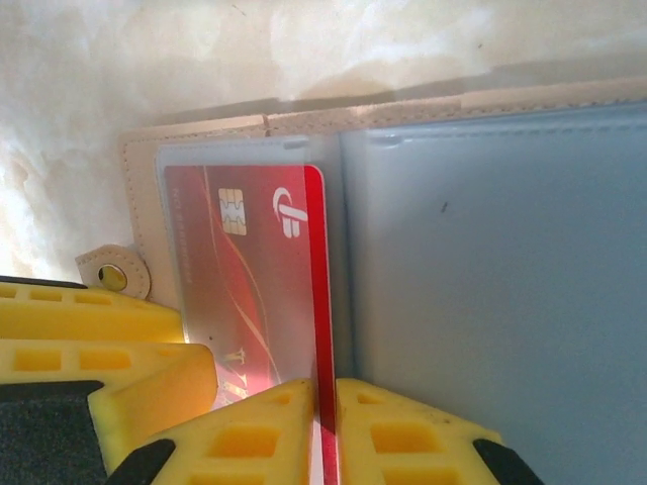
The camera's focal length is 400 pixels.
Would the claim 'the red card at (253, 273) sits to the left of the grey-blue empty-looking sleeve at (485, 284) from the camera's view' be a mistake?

no

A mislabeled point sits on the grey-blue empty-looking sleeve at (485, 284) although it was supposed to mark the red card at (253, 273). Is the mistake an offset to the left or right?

right

